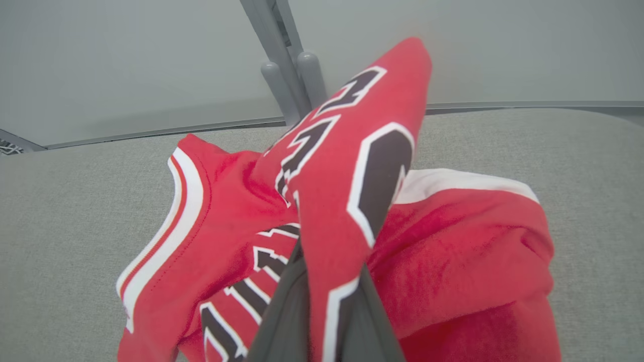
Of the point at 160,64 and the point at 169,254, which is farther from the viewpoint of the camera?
the point at 160,64

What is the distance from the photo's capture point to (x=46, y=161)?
323 millimetres

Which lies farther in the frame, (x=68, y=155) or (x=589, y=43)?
(x=589, y=43)

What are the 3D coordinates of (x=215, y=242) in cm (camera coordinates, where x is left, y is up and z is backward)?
(7.5, -4.3, -17.5)

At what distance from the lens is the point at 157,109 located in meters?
0.62

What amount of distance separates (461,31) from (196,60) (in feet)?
1.57

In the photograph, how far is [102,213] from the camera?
261mm

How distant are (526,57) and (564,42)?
55 millimetres

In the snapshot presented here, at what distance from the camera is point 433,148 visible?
23.2 centimetres

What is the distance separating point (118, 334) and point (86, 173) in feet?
0.66

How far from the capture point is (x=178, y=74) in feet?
1.67

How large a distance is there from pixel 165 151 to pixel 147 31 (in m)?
0.28

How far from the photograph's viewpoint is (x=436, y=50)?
43.9 centimetres

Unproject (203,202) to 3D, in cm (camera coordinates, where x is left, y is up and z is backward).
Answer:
(9.0, -1.6, -19.1)

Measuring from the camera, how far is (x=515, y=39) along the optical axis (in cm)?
40.7

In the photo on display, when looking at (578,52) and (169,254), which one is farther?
(578,52)

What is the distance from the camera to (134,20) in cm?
39.6

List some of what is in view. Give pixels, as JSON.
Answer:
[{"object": "garment", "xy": [347, 191]}]
